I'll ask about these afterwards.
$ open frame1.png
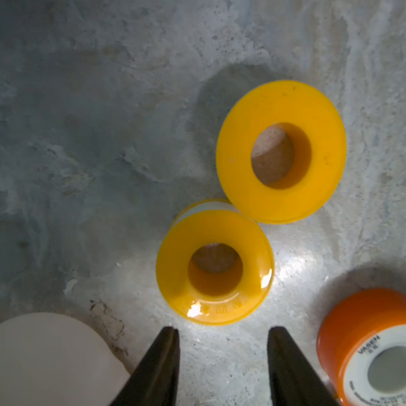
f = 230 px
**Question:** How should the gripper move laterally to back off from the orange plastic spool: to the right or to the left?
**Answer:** Left

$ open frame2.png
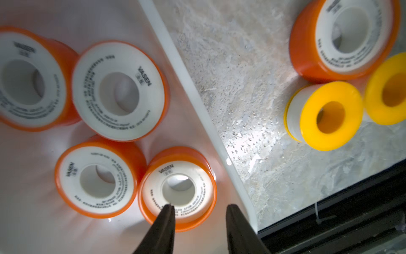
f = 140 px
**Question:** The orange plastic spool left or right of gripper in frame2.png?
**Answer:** Left

